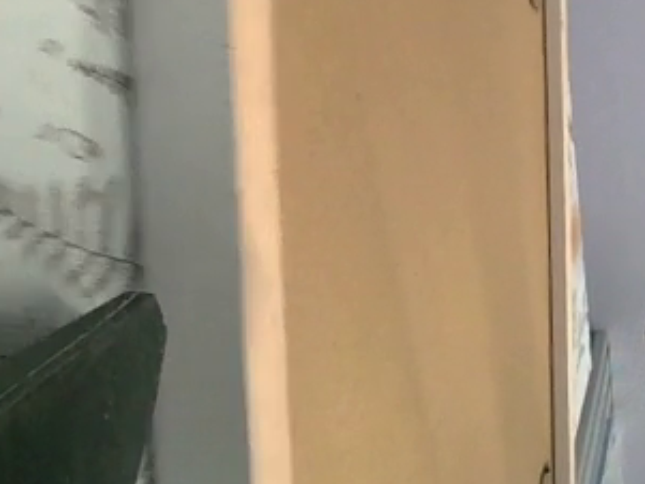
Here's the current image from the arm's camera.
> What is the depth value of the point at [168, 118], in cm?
16
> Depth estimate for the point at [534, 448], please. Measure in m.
0.43
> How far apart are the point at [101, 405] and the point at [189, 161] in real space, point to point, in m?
0.05
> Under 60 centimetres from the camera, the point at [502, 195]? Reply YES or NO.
YES
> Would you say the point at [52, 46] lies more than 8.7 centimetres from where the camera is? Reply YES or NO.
YES
